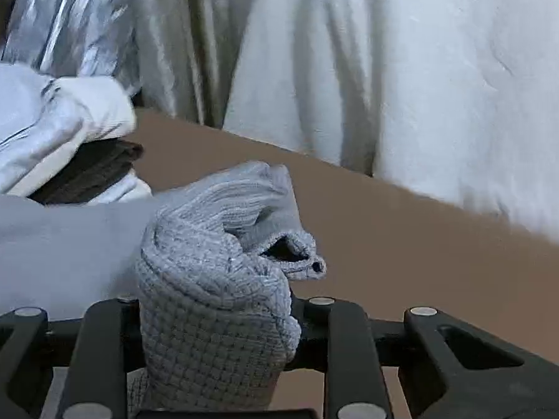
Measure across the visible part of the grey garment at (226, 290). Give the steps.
Actual span ≈ 3.0 cm
Endpoints: (139, 286), (290, 294)
Span in pixels = √((290 − 139)² + (294 − 286)²) = 151 px
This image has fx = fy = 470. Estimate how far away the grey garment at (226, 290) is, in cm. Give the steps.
Depth = focal length × actual span ÷ span in pixels = 470 × 3.0 ÷ 151 = 9.3 cm
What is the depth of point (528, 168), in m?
0.67
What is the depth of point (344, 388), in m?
0.06
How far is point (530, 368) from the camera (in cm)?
5.9
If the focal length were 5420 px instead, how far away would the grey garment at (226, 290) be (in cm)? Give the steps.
Depth = focal length × actual span ÷ span in pixels = 5420 × 3.0 ÷ 151 = 107.7 cm
